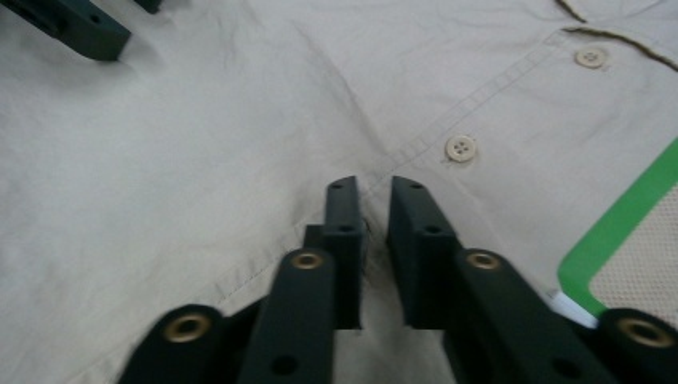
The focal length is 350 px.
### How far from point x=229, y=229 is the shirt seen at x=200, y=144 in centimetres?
3.7 cm

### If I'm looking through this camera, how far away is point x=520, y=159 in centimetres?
12.6 cm

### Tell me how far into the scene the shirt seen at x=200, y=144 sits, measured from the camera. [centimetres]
12.9 cm

